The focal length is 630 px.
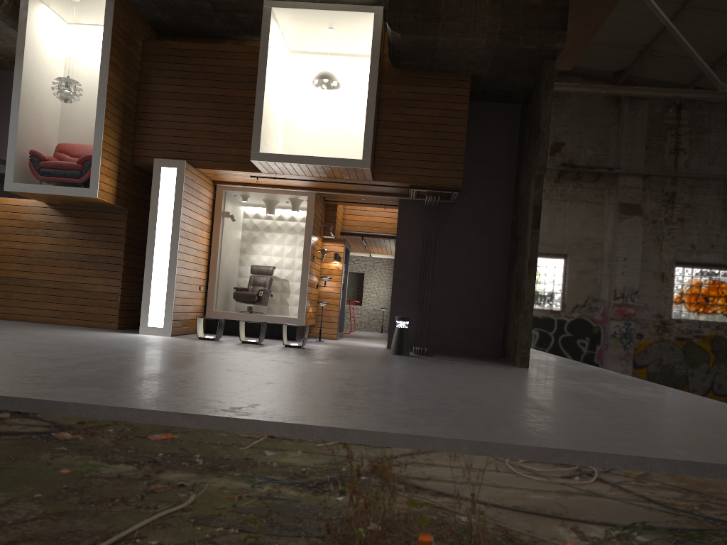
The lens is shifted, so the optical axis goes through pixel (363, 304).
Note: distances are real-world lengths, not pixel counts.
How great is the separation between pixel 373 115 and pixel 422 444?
24.7 ft

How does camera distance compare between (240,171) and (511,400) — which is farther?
(240,171)

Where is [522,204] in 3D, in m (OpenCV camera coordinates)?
(2.90, -1.83, 11.49)

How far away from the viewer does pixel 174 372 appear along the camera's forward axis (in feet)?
19.8

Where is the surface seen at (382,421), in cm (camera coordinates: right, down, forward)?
(13, 81, 431)

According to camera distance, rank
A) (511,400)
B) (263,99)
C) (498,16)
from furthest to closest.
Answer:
(263,99)
(498,16)
(511,400)

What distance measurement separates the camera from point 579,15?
13.7m

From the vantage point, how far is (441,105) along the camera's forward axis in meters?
11.2

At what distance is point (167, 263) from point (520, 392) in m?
6.81

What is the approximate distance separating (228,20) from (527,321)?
7.52m

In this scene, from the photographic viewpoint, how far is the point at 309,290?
42.5 ft

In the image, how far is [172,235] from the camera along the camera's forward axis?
11.0m

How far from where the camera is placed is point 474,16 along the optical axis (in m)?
9.76

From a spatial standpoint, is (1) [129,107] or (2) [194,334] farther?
(2) [194,334]

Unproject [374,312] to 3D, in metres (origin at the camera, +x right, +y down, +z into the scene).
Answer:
(0.39, 0.30, 22.06)

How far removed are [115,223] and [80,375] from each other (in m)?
6.90

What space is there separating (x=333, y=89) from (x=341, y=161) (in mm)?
1829

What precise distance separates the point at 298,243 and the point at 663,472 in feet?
36.8

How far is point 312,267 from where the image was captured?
13163 millimetres

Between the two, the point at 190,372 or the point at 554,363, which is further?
the point at 554,363

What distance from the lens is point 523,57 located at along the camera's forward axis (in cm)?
1029

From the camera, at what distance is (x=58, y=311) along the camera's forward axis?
38.0 feet

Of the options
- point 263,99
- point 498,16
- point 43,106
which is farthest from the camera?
point 43,106
